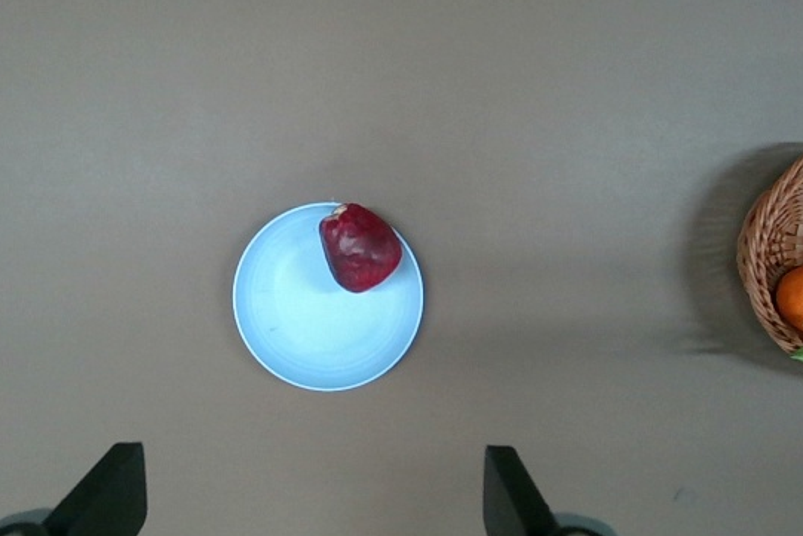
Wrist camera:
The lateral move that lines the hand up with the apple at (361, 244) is 2.0 cm to the right.
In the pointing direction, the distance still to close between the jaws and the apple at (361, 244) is 37.5 cm.
